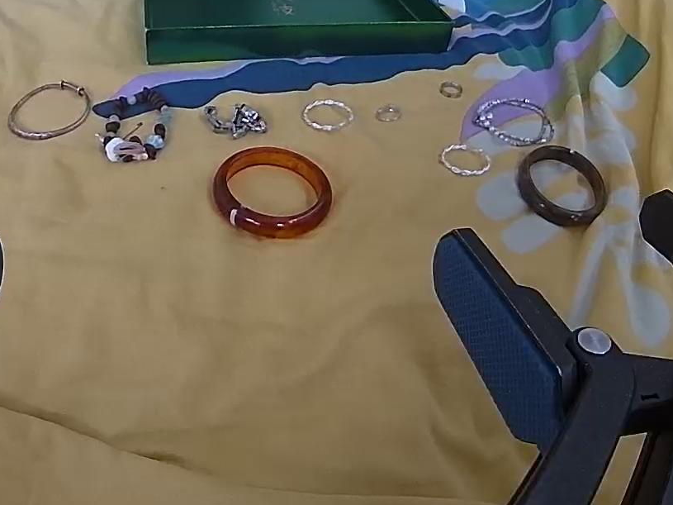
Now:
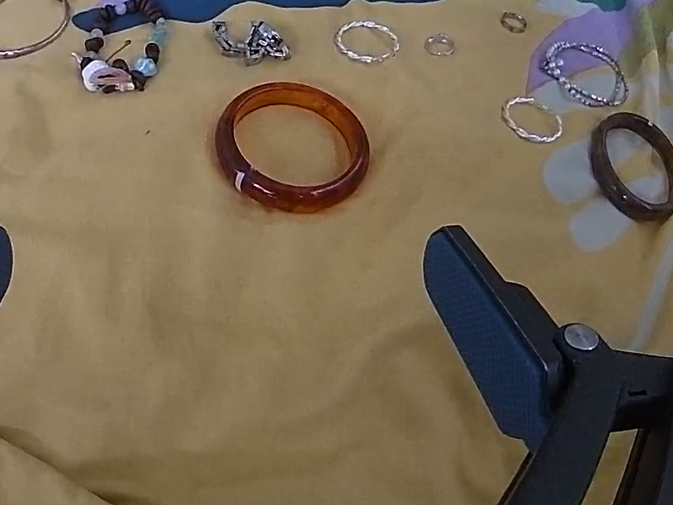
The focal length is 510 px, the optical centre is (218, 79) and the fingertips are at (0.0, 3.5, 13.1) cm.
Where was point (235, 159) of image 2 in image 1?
[229, 202]
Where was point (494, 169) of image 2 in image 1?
[435, 199]
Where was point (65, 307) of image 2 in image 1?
[109, 317]
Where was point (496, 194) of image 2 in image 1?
[438, 216]
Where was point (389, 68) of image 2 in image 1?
[346, 133]
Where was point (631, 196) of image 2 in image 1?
[558, 209]
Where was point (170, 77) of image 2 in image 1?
[175, 149]
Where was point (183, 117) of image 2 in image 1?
[188, 177]
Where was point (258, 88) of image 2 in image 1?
[243, 152]
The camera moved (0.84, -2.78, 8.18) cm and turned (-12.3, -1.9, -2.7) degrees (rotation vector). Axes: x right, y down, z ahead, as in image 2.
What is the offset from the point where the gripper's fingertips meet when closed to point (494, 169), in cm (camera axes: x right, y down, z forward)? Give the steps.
Match in image 1: (435, 199)
Lens distortion: noticeable, but triangulation still works here
Without the rotation = (435, 199) rotated by (12.3, 1.9, 2.7) degrees = (445, 99)
Shift in y = 99 − 169 = -70 px
Pixels from centre = 99 − 79 = 20 px
Depth = (focal length × move down − pixels from centre × move ahead) ÷ shift = (510 × (-2.78) − 20 × 8.18) ÷ (-70) = (-1417.8 − 163.6) ÷ (-70) = -1581.4 ÷ (-70) = 22.6 cm
Right of the camera ≈ 13.8 cm
Down from the camera ≈ 4.5 cm
Offset = (right, down, depth) − fingertips = (13.8, 4.5, 22.6) − (0.0, 3.5, 13.1) = (13.8, 1.0, 9.5) cm
Would closing now pinch that exact spot? no
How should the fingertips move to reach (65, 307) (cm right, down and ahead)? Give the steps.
Match in image 1: (109, 317)
Lens distortion: noticeable, but triangulation still works here
Without the rotation = (109, 317) rotated by (12.3, 1.9, 2.7) degrees = (126, 189)
Shift in y = 189 − 307 = -118 px
Pixels from centre = 189 − 79 = 110 px
Depth = (focal length × move down − pixels from centre × move ahead) ÷ shift = (510 × (-2.78) − 110 × 8.18) ÷ (-118) = (-1417.8 − 899.8) ÷ (-118) = -2317.6 ÷ (-118) = 19.6 cm
Right of the camera ≈ -6.6 cm
Down from the camera ≈ 9.8 cm
Offset = (right, down, depth) − fingertips = (-6.6, 9.8, 19.6) − (0.0, 3.5, 13.1) = (-6.6, 6.3, 6.5) cm
Would closing now pinch that exact spot? no
